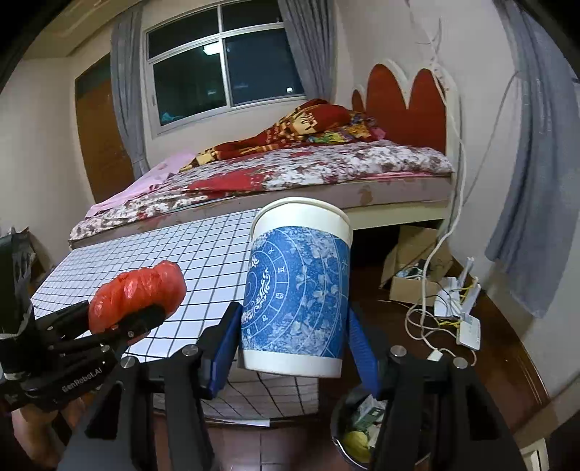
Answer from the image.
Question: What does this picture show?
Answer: A bedroom with a blue-and-white cylindrical container between black gripper fingers in front of a table with a grid pattern, and a bed below a window behind it.

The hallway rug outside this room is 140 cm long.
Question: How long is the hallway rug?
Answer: 140 cm

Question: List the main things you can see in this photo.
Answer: bed, window, curtains, table, blue-and-white container, red item, cardboard box, cables, bin

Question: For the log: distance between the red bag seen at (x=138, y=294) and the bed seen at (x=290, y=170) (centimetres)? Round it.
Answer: I get 71 cm.

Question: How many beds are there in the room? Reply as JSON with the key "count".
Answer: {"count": 1}

